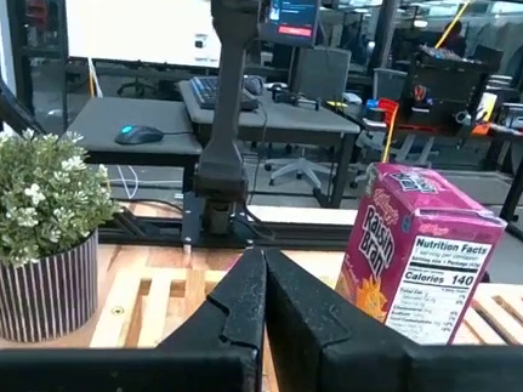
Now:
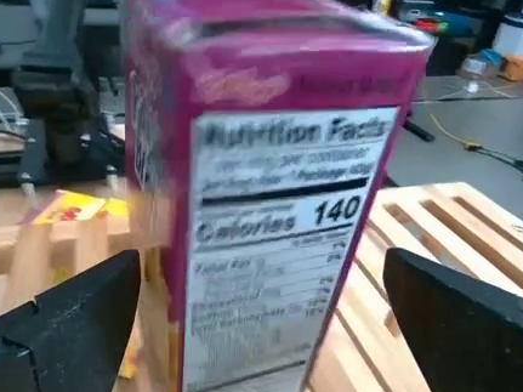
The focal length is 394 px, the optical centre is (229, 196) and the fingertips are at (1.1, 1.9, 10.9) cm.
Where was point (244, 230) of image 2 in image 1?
[423, 277]
